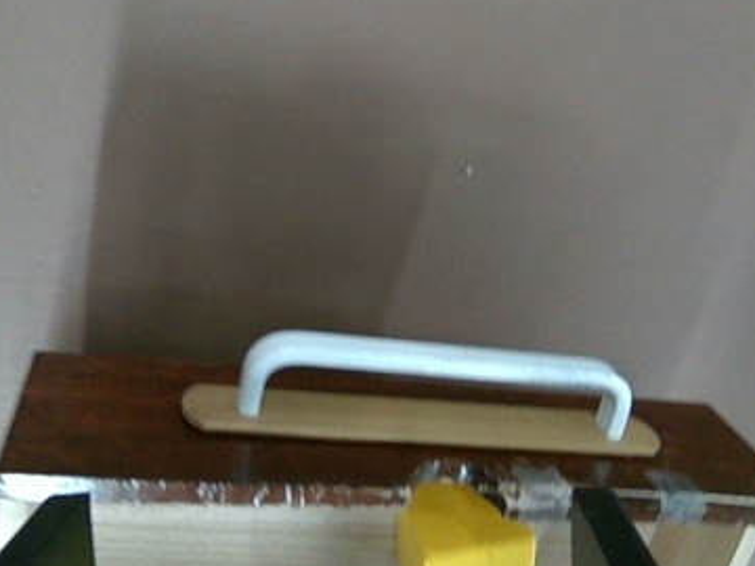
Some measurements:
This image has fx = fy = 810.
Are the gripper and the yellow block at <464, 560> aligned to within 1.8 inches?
No.
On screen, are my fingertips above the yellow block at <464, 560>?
Yes.
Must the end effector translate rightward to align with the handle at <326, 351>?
No.
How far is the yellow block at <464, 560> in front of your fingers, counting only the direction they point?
0.149 meters more.
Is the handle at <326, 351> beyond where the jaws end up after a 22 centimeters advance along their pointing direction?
No.
